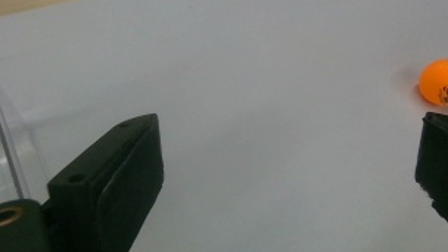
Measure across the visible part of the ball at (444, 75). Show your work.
Actual size ≈ 3.9 cm
Endpoints: (444, 59), (444, 105)
Size in the image = 105 - 59 = 46 px
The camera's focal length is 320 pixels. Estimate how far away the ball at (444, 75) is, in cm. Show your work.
Distance = focal length · actual size / size in the image = 320 · 3.9 / 46 = 27.1 cm
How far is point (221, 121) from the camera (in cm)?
23.8
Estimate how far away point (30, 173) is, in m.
0.191
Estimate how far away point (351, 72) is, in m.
0.294
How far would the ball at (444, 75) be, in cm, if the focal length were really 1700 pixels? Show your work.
Distance = focal length · actual size / size in the image = 1700 · 3.9 / 46 = 144.1 cm
